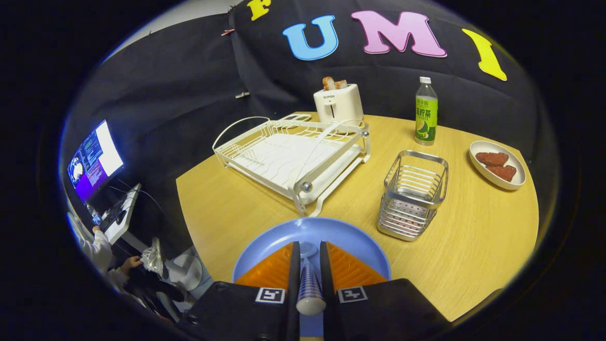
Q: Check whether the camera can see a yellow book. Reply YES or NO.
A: NO
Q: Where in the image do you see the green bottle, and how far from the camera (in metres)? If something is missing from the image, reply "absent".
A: column 425, row 111, 0.313 metres
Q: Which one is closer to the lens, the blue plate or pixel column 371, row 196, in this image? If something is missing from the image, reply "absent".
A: the blue plate
